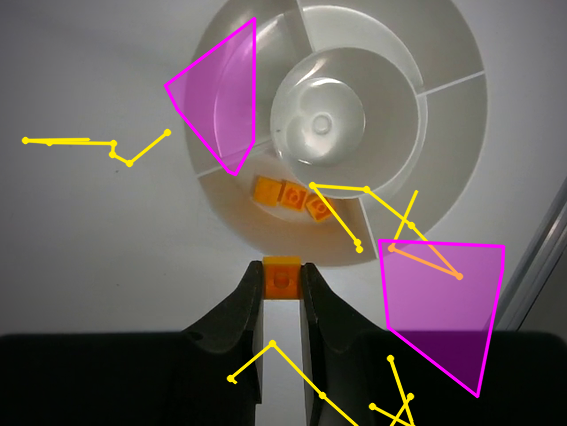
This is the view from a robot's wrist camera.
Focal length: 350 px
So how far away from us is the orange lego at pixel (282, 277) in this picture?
5.3 in.
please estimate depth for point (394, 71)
5.6 in.
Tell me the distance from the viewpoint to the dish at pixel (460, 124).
7.0 in.
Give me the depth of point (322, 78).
8.9 in.
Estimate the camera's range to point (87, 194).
10.4 in.
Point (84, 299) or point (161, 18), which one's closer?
Point (161, 18).
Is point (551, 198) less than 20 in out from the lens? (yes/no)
Yes.
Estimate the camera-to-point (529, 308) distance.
12.0 in.
